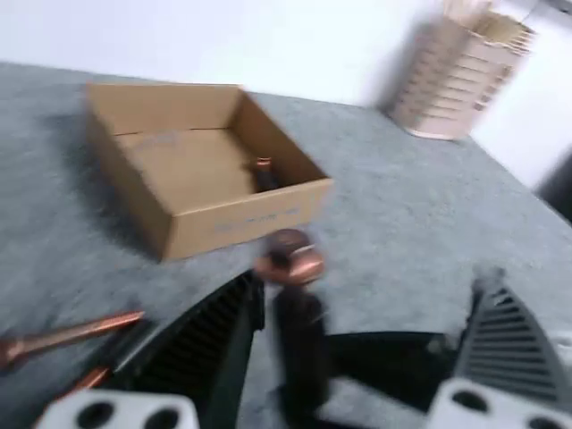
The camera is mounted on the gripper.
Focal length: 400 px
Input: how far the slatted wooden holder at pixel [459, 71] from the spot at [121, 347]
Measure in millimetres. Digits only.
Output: 567
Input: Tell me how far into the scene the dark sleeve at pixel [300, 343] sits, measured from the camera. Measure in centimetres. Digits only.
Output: 12.4
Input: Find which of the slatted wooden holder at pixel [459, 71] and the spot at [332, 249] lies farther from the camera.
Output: slatted wooden holder at pixel [459, 71]
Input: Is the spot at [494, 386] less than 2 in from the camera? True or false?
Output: false
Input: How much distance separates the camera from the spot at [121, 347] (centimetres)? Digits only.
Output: 21.3
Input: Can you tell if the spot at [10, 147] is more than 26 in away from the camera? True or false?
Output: false
